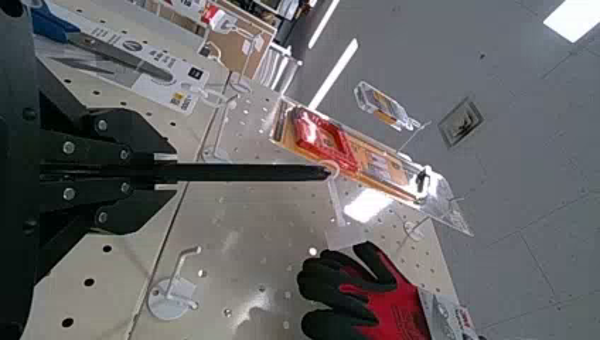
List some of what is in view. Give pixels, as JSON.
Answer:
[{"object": "black wrench", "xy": [241, 173]}]

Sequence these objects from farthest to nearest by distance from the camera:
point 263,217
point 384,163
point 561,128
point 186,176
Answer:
point 561,128 → point 384,163 → point 263,217 → point 186,176

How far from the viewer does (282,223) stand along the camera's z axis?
1.181 feet

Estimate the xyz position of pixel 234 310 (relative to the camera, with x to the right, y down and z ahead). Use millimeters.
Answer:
(-59, 123, 270)

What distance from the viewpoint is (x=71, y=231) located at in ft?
0.32

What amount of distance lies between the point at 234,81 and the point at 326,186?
22.8 cm

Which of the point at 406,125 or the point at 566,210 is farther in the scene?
the point at 566,210

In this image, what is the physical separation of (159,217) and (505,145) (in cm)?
163.5

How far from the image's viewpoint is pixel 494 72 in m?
1.60

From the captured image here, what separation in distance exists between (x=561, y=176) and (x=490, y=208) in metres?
0.32

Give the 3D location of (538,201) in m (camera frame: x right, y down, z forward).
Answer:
(1.000, 0.126, 1.280)

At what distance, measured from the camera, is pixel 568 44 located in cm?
130.2

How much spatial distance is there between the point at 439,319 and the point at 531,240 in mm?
1301

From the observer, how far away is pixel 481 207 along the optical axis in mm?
1496

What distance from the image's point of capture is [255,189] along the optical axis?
1.225 ft

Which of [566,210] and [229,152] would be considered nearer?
[229,152]

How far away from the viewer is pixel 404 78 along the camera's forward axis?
7.398 ft

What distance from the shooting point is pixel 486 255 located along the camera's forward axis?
1414 millimetres
